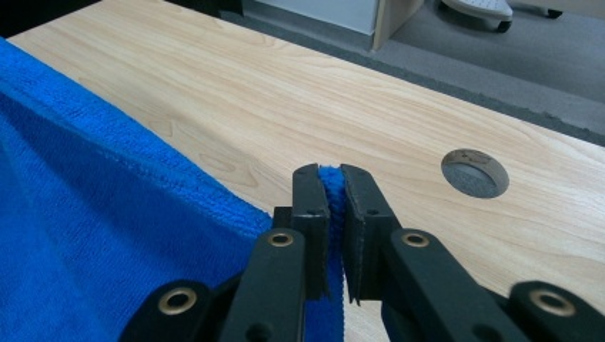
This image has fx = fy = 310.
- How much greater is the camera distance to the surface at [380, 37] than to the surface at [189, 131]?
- 1.134 meters
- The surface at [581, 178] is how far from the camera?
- 0.237 meters
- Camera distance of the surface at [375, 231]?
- 0.076 meters
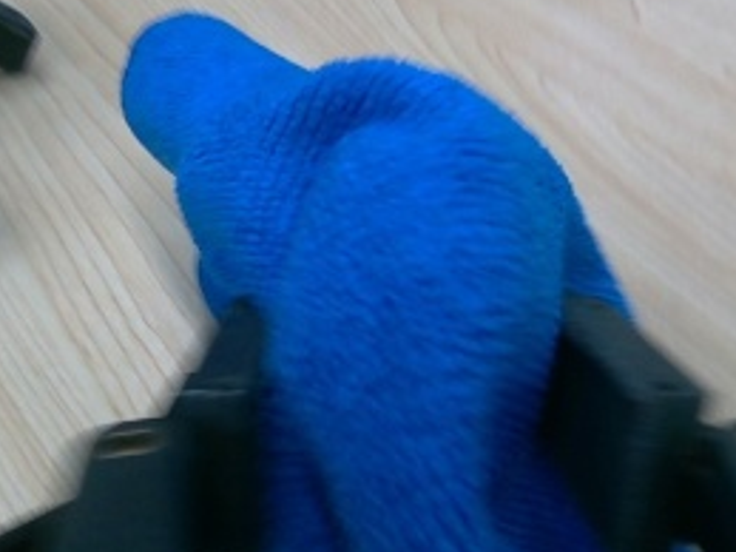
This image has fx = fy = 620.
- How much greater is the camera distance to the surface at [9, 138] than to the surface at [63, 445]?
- 0.071 meters
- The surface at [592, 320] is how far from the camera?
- 0.086 meters
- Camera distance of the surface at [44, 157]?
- 0.221 meters
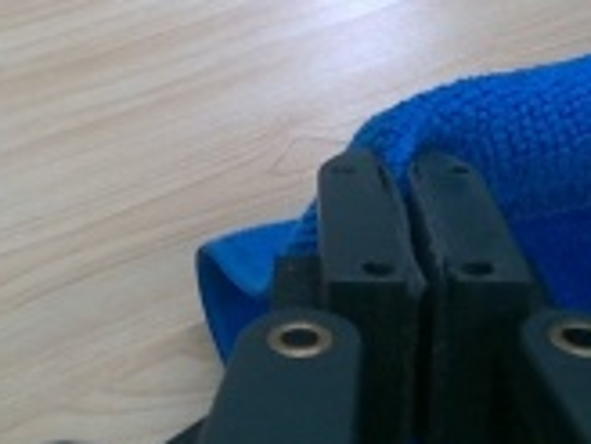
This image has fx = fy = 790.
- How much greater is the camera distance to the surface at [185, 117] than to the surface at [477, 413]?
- 0.212 meters
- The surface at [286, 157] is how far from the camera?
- 0.278 meters
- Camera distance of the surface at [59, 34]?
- 0.316 meters
